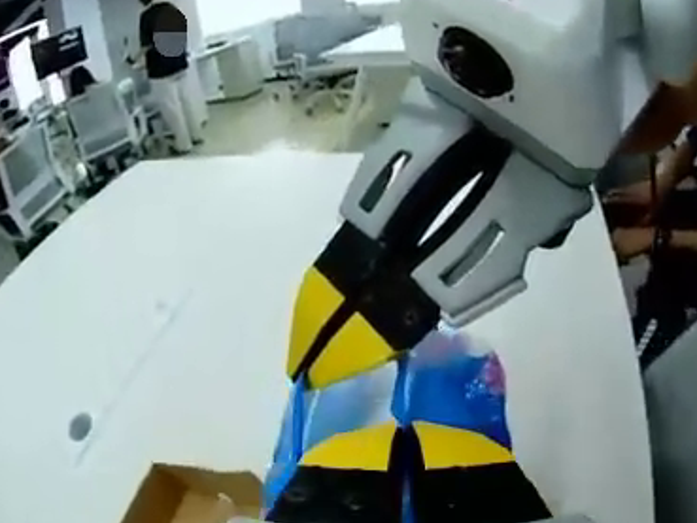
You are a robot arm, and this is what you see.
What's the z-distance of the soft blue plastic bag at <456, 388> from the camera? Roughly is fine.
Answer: 14 centimeters
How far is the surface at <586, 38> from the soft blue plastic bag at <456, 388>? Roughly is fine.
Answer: 12 centimeters
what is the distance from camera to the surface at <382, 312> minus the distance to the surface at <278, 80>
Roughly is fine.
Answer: -443 centimeters
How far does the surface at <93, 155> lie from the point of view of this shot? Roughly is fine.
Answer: 272 centimeters
